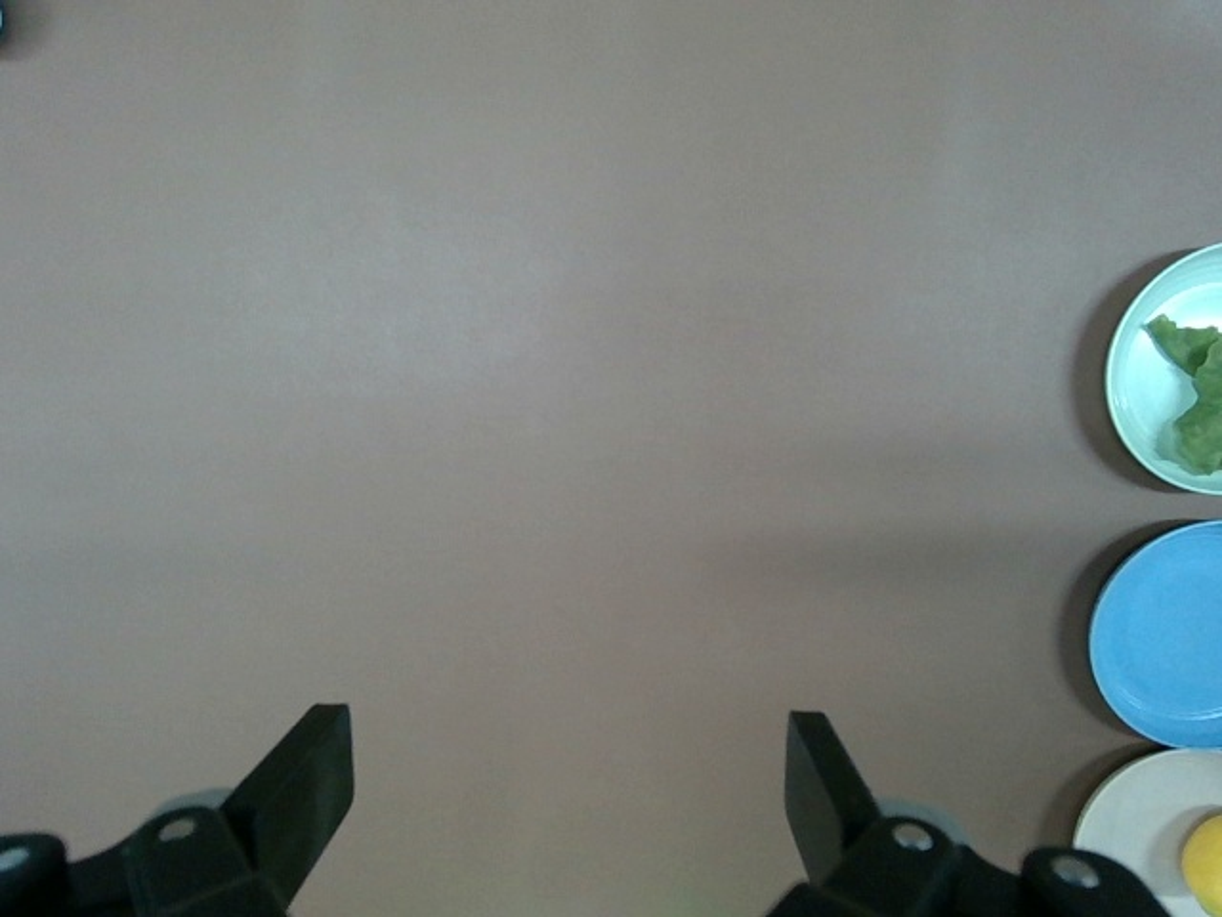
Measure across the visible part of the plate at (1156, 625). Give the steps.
Real size: about 17.2 cm
Edge pixels: (1155, 539), (1155, 740)
Size in pixels = 740 - 539 = 201 px
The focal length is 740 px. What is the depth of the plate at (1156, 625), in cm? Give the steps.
Depth = focal length * real size / size in pixels = 740 * 17.2 / 201 = 63.3 cm
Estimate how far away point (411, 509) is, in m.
0.639
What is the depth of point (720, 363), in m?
0.613
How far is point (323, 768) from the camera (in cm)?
13.7
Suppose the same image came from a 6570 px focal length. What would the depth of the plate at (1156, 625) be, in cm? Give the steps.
Depth = focal length * real size / size in pixels = 6570 * 17.2 / 201 = 562.2 cm
